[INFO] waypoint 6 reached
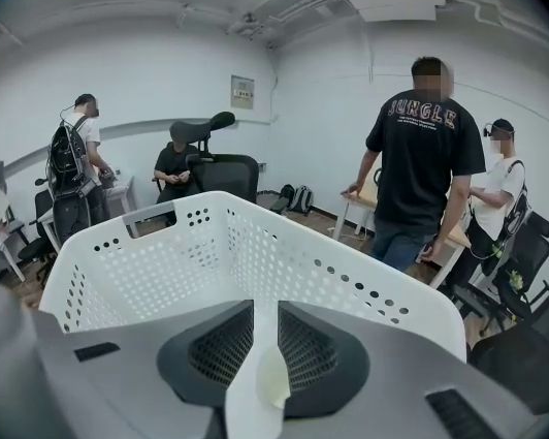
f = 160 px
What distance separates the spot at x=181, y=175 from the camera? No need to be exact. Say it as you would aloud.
Five feet
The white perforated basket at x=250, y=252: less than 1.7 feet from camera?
Yes
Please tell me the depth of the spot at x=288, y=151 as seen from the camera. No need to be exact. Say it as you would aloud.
Nine feet
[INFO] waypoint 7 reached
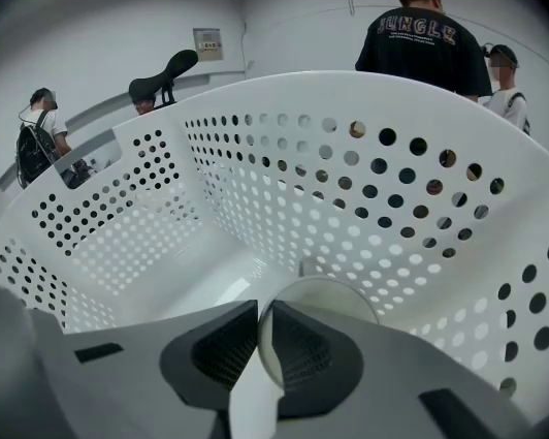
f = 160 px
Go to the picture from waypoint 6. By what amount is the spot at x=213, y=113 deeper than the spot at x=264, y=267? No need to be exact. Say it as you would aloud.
Six feet
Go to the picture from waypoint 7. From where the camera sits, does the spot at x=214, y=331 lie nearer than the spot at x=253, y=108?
Yes
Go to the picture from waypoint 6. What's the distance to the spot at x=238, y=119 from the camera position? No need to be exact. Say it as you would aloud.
Eight feet
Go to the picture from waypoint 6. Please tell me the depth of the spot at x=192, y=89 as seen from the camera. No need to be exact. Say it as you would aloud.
Six feet
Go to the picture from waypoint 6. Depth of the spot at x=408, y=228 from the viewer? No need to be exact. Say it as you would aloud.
Two feet
